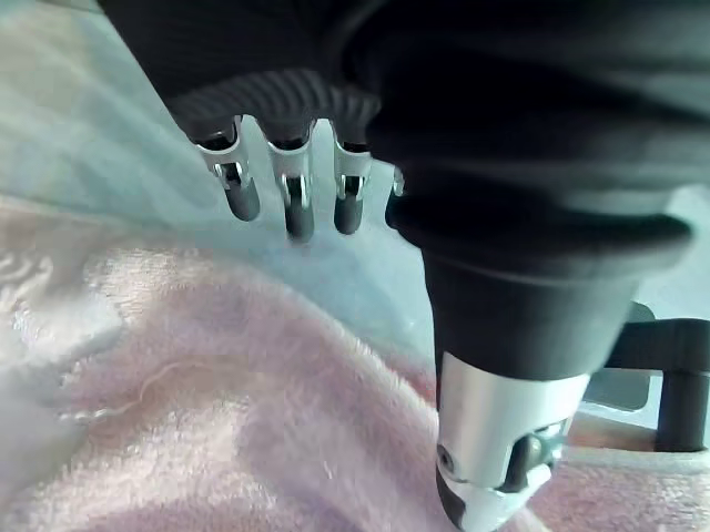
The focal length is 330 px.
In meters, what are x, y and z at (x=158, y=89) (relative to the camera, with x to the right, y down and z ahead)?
(-0.050, -0.045, 0.081)

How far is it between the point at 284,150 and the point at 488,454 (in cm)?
11.5

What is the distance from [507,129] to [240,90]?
6.0 cm

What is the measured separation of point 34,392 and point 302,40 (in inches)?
6.20

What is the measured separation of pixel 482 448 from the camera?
0.076 metres

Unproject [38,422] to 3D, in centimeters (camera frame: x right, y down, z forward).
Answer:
(-12.1, 5.6, 12.2)

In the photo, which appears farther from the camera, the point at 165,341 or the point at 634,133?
the point at 165,341

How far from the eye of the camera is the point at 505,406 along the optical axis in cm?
6.5

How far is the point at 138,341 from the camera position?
0.141 meters

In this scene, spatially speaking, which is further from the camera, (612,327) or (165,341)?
(165,341)

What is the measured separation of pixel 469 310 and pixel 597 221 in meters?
0.025

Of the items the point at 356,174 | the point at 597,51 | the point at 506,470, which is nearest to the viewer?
the point at 597,51

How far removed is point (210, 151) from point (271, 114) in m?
0.048

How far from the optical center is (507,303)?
0.056 m

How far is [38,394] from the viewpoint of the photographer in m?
0.126

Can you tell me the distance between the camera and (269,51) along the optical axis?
2.52 inches

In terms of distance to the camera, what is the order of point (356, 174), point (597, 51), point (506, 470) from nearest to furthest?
point (597, 51) < point (506, 470) < point (356, 174)

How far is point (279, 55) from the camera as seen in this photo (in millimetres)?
65

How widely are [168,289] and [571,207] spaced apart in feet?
0.513

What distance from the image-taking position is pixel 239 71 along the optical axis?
0.232 ft

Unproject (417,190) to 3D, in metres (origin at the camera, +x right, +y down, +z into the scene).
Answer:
(0.010, -0.016, 0.063)

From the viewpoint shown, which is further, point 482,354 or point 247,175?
point 247,175

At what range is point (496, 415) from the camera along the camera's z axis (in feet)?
0.223
